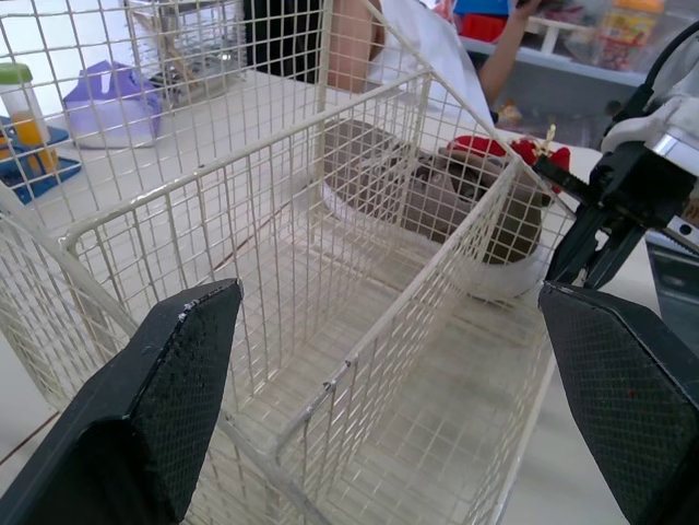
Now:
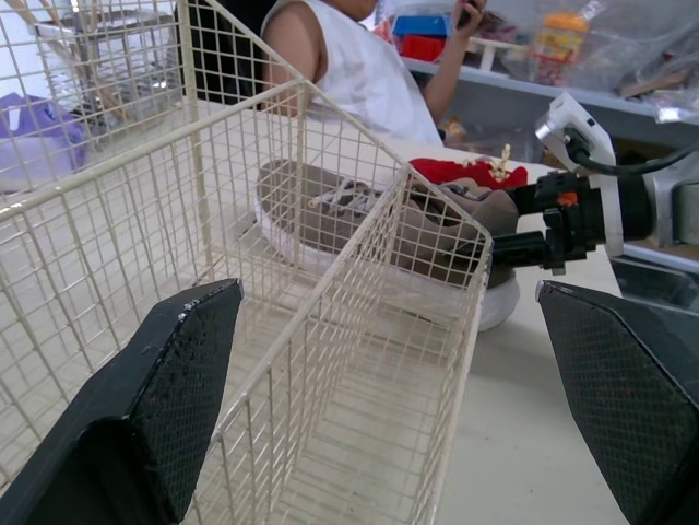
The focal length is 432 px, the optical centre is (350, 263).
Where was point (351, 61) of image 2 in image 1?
[408, 39]
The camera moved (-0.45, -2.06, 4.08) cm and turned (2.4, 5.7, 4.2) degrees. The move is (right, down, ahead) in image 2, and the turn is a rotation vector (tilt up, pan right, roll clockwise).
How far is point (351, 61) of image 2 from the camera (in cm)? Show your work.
In image 1: (408, 39)
Lens distortion: small
Corrected for the turn = (408, 39) rotated by (-2.4, -5.7, -4.2) degrees = (349, 61)
Disparity in x = 349 − 351 = -2 px, too small to triangulate
Depth ≈ 97.6 cm
